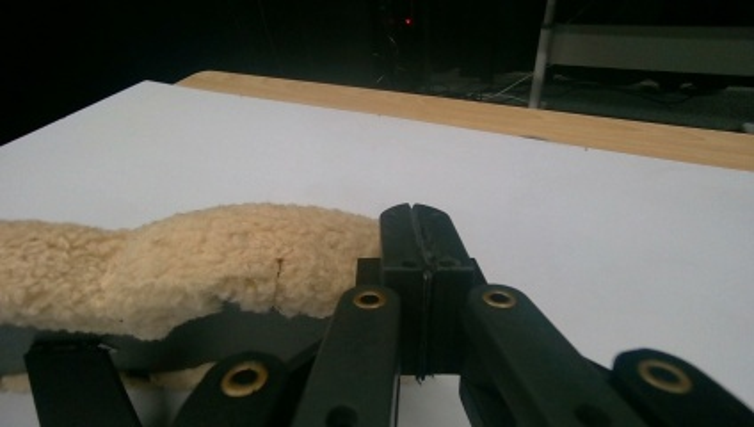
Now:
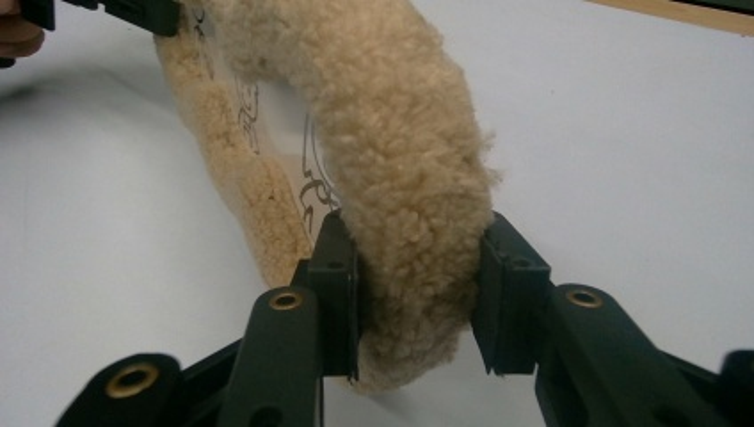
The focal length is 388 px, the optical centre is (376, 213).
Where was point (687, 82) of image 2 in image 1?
[547, 207]
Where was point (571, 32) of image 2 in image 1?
[440, 163]
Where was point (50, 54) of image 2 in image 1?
out of view
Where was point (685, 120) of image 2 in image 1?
[549, 255]
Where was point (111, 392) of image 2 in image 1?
on the gripper
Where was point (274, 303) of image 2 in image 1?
on the gripper
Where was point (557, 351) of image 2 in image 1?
on the gripper
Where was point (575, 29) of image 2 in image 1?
[443, 158]
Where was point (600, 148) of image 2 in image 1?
hidden
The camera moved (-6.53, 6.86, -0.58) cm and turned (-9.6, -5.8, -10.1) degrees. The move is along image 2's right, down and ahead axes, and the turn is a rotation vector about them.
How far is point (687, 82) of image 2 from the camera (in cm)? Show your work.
Match in image 1: (547, 207)
Lens distortion: small
Corrected for the turn = (547, 207) rotated by (9.6, 5.8, 10.1) degrees = (602, 175)
Parallax in y = 175 - 82 = 93 px
Pixels from centre = 175 - 213 = -38 px
Depth = (focal length × move down - pixels from centre × move ahead) / parallax = (388 × 6.86 - (-38) × (-0.58)) / 93 = (2661.68 - 22.04) / 93 = 2639.64 / 93 = 28.4 cm
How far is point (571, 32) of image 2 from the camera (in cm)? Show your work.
Match in image 1: (440, 163)
Lens distortion: small
Corrected for the turn = (440, 163) rotated by (9.6, 5.8, 10.1) degrees = (498, 110)
Parallax in y = 110 - 32 = 78 px
Pixels from centre = 110 - 213 = -103 px
Depth = (focal length × move down - pixels from centre × move ahead) / parallax = (388 × 6.86 - (-103) × (-0.58)) / 78 = (2661.68 - 59.74) / 78 = 2601.94 / 78 = 33.4 cm
